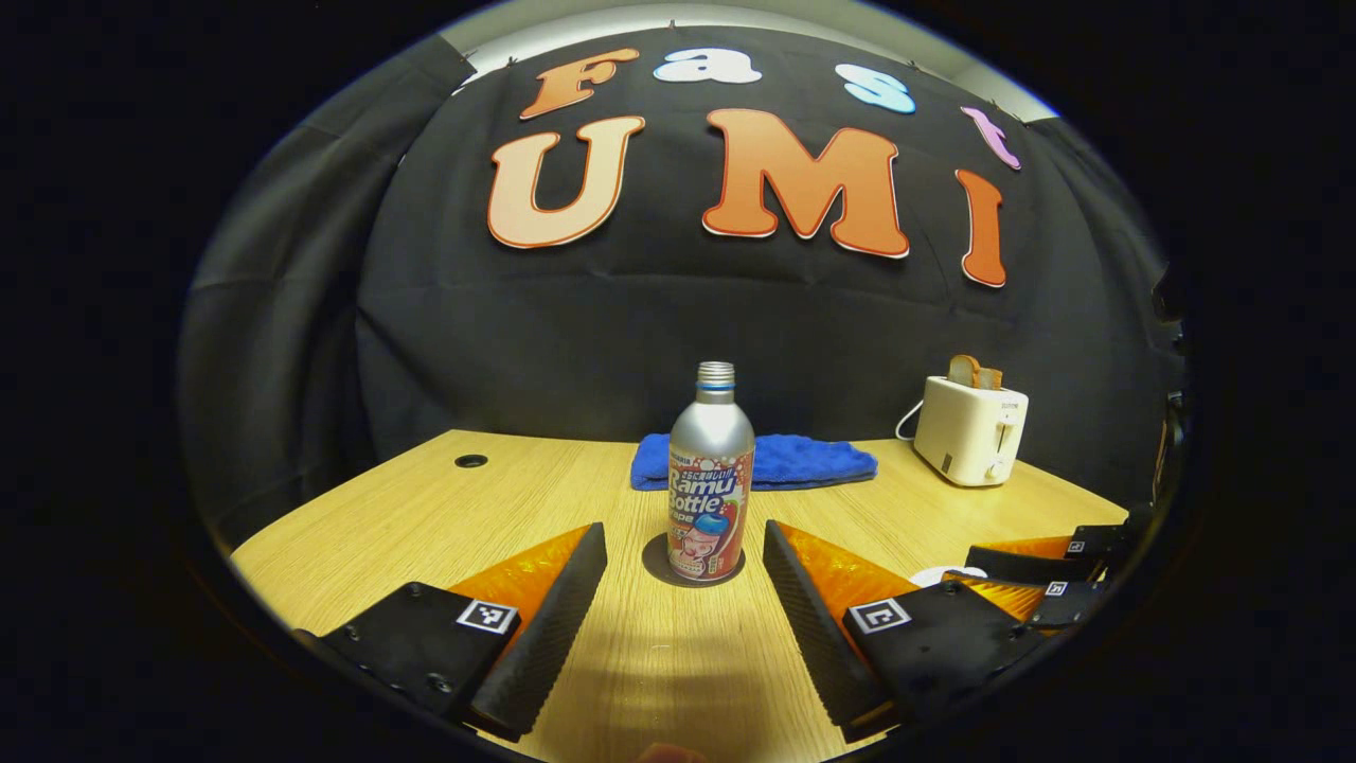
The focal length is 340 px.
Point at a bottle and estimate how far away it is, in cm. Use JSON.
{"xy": [713, 430], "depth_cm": 19.4}
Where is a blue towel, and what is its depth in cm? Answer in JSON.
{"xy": [798, 462], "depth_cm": 41.5}
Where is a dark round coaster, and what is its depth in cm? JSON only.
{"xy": [657, 549], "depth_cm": 25.8}
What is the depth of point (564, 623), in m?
0.081
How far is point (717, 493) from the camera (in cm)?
19.2
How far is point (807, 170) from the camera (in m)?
0.408
